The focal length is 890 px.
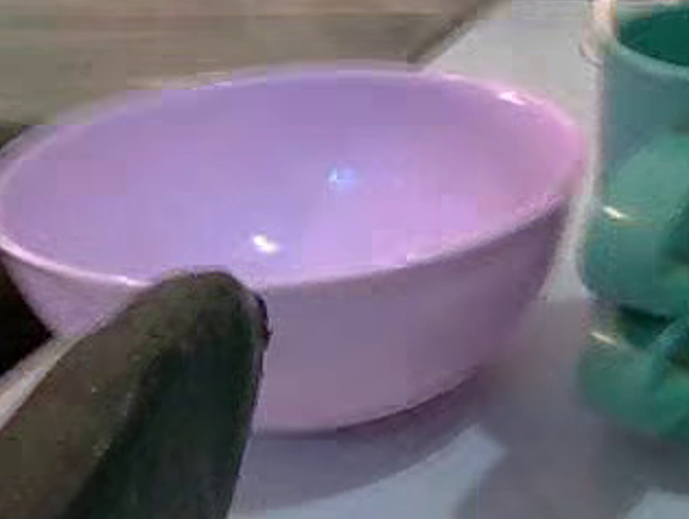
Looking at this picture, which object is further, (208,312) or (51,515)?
(208,312)

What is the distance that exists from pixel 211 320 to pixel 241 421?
0.56 inches

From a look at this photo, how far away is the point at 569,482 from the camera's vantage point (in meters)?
0.192

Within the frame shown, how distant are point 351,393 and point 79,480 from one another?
4.73 inches

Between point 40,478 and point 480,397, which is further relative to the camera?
point 480,397

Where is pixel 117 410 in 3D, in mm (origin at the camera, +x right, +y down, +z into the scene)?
(-17, 12, 70)

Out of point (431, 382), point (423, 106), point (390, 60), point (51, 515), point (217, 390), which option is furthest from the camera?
point (390, 60)

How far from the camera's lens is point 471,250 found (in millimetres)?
166

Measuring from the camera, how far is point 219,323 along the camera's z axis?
0.296 feet

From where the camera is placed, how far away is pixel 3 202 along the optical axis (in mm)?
213

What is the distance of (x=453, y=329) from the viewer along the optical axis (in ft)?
0.585

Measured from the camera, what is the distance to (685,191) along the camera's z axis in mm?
142

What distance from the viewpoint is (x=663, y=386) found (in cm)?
16.1

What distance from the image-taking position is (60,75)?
54.0 centimetres

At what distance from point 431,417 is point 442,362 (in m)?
0.039

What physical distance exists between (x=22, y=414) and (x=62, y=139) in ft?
0.608

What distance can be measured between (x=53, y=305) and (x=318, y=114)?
0.389 ft

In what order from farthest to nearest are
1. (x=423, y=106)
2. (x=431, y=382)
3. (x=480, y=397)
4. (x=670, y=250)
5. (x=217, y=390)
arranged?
1. (x=423, y=106)
2. (x=480, y=397)
3. (x=431, y=382)
4. (x=670, y=250)
5. (x=217, y=390)

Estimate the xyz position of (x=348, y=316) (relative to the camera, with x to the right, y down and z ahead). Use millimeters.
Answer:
(1, 10, 163)

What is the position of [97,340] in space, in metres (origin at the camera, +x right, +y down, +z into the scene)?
(-0.021, 0.007, 0.081)

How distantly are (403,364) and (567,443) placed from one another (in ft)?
0.172

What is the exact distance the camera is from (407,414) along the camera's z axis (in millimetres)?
221
